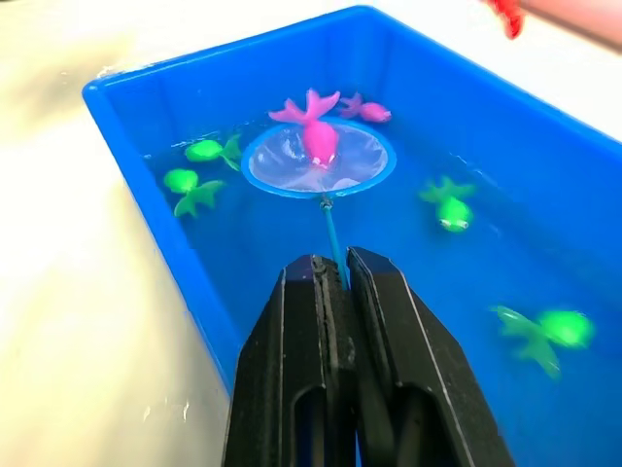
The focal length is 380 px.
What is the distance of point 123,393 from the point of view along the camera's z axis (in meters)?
0.180

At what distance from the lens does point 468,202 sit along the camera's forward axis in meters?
0.234

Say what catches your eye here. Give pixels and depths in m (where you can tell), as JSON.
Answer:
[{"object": "net", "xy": [282, 167]}, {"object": "pink fish", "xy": [318, 140], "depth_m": 0.194}]

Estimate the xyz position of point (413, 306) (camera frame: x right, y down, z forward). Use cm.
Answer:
(1.8, 1.4, 6.7)

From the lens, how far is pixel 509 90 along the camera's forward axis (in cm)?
20.0

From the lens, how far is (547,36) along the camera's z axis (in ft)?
1.361

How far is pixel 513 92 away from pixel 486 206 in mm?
65

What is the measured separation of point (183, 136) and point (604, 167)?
0.234 m

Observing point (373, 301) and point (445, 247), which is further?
point (445, 247)

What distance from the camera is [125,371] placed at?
186 millimetres

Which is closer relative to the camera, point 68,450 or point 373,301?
point 373,301

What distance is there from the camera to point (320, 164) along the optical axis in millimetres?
189

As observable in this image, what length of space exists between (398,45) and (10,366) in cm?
28.8

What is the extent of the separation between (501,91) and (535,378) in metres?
0.145

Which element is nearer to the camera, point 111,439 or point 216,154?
point 111,439

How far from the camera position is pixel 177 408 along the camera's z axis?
0.175m

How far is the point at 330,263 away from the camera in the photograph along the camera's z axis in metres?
0.085

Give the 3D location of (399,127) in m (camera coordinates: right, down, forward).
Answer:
(0.063, -0.072, 0.270)
